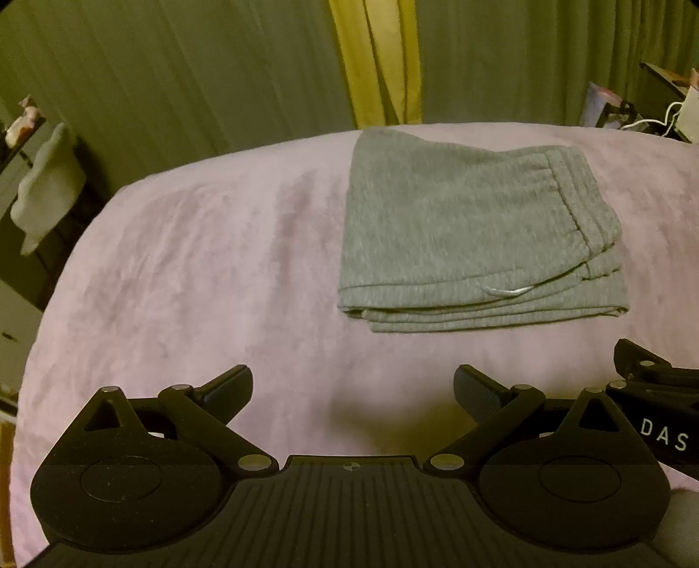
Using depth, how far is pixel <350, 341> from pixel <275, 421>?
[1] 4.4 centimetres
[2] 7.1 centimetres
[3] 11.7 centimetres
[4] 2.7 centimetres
[3] 11.7 centimetres
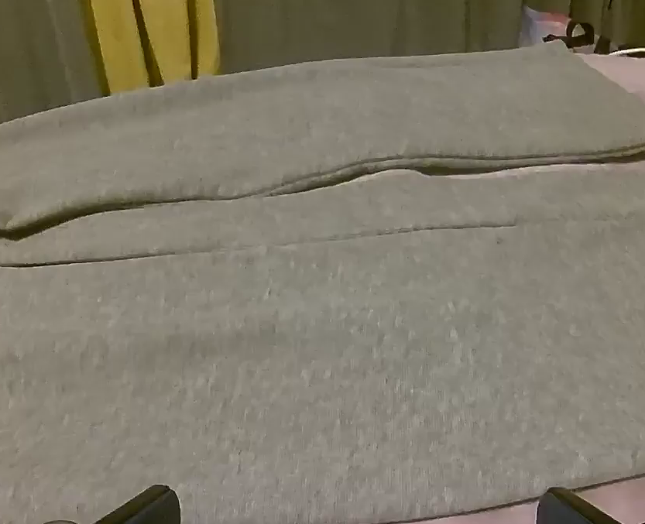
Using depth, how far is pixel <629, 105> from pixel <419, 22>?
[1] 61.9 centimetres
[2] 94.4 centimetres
[2] 94.4 centimetres
